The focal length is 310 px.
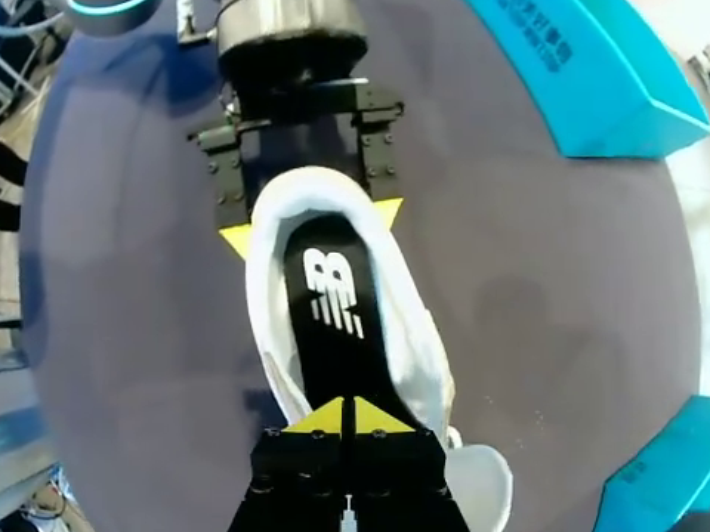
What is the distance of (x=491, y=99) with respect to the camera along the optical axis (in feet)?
0.910

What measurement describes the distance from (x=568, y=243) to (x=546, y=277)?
0.050m

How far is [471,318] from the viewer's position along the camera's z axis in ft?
0.789

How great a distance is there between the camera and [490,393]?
9.16 inches

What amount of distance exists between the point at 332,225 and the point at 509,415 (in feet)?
0.734

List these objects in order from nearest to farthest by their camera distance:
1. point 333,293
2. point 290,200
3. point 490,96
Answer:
1. point 290,200
2. point 333,293
3. point 490,96

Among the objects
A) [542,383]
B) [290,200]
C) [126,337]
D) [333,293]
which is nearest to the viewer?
[290,200]

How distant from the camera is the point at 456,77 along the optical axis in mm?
278

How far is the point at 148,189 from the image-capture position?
0.764ft

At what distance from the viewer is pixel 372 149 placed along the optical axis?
0.185 metres

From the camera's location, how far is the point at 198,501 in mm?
195

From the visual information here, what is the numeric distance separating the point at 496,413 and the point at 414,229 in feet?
0.574

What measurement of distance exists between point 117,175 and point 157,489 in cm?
30.9

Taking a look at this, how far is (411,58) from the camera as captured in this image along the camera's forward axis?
0.277 meters

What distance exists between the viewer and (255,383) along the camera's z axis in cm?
21.9

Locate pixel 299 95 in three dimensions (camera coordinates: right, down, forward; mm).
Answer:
(-31, -99, 159)

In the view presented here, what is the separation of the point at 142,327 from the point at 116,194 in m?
0.133

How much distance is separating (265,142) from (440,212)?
0.526 feet

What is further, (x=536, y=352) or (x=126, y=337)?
(x=536, y=352)

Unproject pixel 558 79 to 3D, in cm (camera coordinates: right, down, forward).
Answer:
(21.5, -20.3, 23.3)

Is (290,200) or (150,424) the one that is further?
(150,424)

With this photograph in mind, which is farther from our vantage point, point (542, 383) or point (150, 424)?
point (542, 383)

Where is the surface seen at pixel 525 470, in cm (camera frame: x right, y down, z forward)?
(17.1, 19.9, 22.4)
